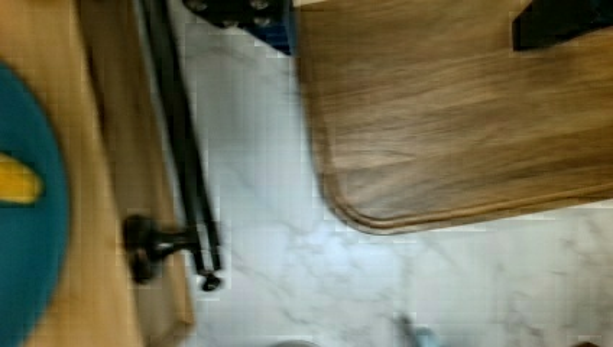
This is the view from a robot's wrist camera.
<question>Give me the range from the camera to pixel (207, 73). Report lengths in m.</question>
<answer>0.427 m</answer>
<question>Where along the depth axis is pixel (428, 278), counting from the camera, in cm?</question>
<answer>41.2 cm</answer>
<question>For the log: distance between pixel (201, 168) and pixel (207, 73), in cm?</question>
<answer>13.0 cm</answer>
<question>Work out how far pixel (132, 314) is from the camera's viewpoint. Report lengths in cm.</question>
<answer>28.0 cm</answer>
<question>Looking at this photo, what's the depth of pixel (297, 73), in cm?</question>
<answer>41.4 cm</answer>
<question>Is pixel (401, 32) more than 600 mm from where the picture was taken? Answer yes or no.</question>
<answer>no</answer>
